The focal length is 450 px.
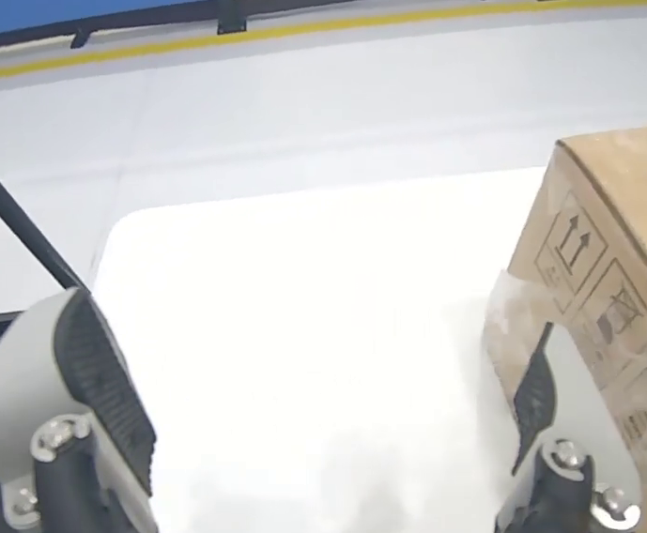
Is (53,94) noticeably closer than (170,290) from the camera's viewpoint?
No

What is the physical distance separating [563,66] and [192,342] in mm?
1932

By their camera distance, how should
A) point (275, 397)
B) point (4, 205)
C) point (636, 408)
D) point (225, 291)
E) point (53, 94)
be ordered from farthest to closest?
point (53, 94), point (4, 205), point (225, 291), point (275, 397), point (636, 408)

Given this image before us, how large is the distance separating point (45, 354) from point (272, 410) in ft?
0.731

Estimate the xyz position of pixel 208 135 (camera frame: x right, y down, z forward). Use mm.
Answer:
(-409, -468, 1635)

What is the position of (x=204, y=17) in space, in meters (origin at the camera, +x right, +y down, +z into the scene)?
(-0.555, -1.157, 2.139)

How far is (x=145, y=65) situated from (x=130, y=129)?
48.6 cm

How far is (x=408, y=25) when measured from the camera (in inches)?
80.96

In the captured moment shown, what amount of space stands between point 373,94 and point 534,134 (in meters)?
0.588

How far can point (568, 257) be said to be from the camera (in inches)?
7.68

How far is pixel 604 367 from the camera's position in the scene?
0.176m

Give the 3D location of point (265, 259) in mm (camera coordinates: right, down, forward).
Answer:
(-48, -6, 380)

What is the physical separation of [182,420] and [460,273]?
23.2 centimetres

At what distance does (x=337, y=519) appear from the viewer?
24.0 centimetres

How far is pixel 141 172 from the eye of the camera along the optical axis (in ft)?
4.992

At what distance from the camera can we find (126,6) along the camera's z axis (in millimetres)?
2034

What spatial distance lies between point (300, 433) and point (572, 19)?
2.356 m

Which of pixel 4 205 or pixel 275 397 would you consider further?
pixel 4 205

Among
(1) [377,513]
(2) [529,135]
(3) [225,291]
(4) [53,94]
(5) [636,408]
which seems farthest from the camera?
(4) [53,94]

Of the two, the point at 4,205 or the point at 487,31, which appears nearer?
the point at 4,205

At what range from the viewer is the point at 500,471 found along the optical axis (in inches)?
10.05

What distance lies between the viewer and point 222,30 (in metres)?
2.194

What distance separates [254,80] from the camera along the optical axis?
185.7 cm
